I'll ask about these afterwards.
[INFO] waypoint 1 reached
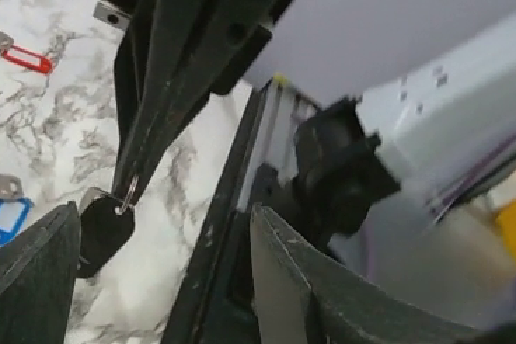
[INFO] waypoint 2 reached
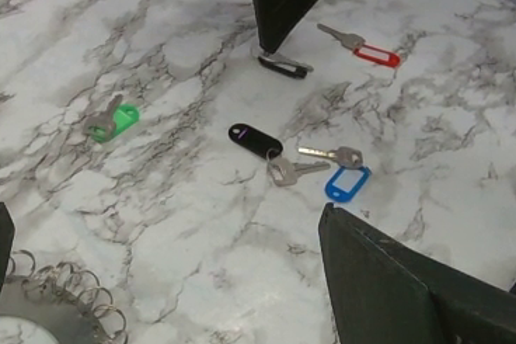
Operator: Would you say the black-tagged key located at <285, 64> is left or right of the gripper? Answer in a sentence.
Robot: The black-tagged key located at <285, 64> lies to the gripper's right.
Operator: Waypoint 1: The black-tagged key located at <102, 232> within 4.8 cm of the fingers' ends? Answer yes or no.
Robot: No
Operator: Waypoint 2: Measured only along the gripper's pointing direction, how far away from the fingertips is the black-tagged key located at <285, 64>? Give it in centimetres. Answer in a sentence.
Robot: The forward distance from the fingertips along the gripper's axis to the black-tagged key located at <285, 64> is 32.0 cm.
